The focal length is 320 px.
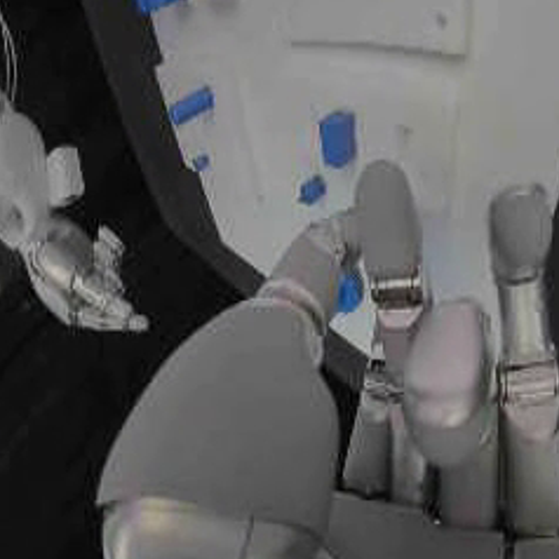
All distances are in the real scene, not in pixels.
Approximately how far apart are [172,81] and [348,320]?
0.855 ft

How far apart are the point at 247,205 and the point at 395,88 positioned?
223 mm

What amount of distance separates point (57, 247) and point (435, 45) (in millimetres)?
363

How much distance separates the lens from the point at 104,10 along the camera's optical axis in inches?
15.69

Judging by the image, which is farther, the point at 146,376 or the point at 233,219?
the point at 146,376

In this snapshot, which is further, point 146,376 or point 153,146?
point 146,376

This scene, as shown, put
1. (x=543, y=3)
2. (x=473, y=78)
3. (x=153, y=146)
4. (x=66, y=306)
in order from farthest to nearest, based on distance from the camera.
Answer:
(x=153, y=146), (x=66, y=306), (x=473, y=78), (x=543, y=3)

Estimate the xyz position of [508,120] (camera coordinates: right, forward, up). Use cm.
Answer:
(9.4, 10.7, 5.7)

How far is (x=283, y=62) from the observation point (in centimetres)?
19.1

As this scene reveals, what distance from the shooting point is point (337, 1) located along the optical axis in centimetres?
13.4

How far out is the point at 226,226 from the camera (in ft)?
1.391

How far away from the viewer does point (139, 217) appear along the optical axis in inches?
51.00

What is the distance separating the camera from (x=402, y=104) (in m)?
0.136

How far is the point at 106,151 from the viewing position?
3.529 feet

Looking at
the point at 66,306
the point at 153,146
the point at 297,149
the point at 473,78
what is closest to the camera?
the point at 473,78

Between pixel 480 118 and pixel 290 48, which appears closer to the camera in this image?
pixel 480 118

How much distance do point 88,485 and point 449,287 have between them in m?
0.894

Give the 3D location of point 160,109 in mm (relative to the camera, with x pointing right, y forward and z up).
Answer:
(-166, 411, 187)

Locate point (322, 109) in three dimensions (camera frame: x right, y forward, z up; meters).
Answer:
(0.024, 0.181, 0.082)

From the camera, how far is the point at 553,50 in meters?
0.079

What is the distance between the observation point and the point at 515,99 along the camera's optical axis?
0.100 metres

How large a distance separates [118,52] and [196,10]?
301mm

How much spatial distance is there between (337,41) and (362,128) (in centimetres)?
4.0
